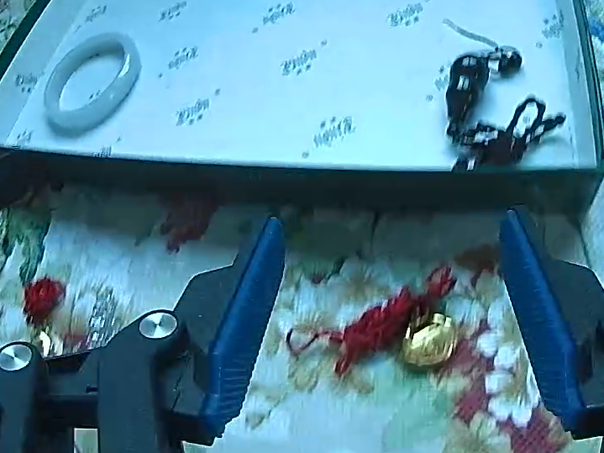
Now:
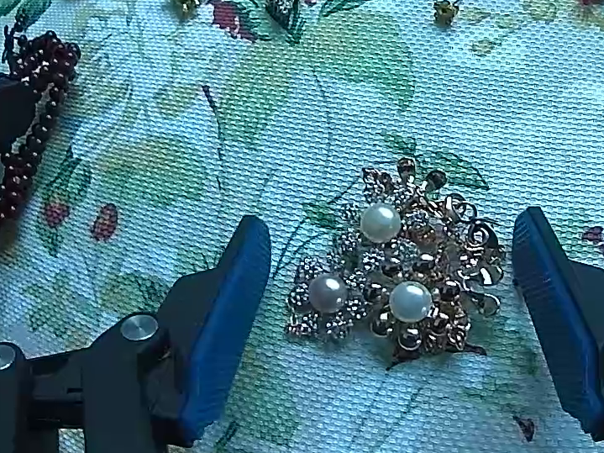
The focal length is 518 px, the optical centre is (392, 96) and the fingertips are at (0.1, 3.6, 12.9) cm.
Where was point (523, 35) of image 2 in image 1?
[287, 406]
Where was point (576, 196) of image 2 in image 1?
out of view
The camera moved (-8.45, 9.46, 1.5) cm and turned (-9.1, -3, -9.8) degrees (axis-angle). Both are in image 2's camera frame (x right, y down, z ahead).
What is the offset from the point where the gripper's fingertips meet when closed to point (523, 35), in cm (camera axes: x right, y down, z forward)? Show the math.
Match in image 1: (287, 406)
Lens distortion: too large to triangulate
Estimated depth ≈ 15.6 cm
Right of the camera ≈ 4.1 cm
Down from the camera ≈ -1.9 cm
Offset = (right, down, depth) - fingertips = (4.1, -1.9, 15.6) - (0.1, 3.6, 12.9) = (4.0, -5.5, 2.7) cm
Would closing now pinch that exact spot? no
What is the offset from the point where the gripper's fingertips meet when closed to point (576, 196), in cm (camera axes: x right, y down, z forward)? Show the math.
Match in image 1: out of view, so can't triangulate
Estimated depth ≈ 12.8 cm
Right of the camera ≈ 4.8 cm
Down from the camera ≈ 2.6 cm
Offset = (right, down, depth) - fingertips = (4.8, 2.6, 12.8) - (0.1, 3.6, 12.9) = (4.7, -1.0, -0.1) cm
Would closing now pinch that exact spot? maybe
